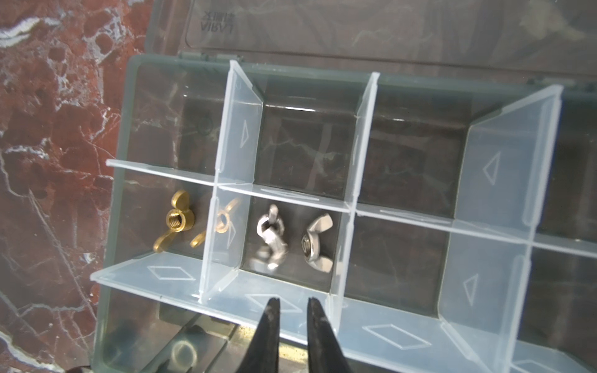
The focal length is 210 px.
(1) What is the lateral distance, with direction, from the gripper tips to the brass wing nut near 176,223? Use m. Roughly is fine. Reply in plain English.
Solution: The TCP must translate sideways to align with the brass wing nut near 176,223, by 0.09 m left.
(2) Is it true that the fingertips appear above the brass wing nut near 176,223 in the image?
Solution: No.
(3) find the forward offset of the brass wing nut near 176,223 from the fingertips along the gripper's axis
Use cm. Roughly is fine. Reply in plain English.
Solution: The axial distance from the jaws to the brass wing nut near 176,223 is 8 cm.
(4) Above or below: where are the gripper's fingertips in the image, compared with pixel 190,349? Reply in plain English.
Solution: The gripper's fingertips appear above pixel 190,349 in the image.
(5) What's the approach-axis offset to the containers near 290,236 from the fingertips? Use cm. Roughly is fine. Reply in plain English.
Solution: Counting only the direction the gripper points, the containers near 290,236 is ahead of the jaw tips by 7 cm.
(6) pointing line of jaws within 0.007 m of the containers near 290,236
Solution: No
